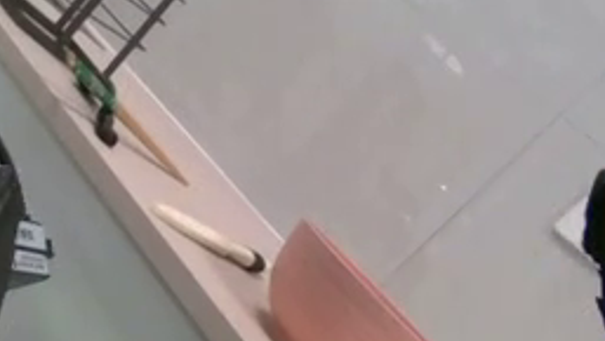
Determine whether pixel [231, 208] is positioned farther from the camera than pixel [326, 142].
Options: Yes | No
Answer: No
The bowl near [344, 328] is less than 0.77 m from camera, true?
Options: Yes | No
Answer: Yes
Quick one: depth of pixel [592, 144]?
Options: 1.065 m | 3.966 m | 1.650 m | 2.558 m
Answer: 1.065 m
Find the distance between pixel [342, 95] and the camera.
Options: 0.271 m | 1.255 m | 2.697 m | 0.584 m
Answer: 1.255 m
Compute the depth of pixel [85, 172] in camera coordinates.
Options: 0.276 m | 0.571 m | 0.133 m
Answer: 0.571 m
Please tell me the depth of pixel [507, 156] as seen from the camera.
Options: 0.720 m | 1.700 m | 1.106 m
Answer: 1.106 m
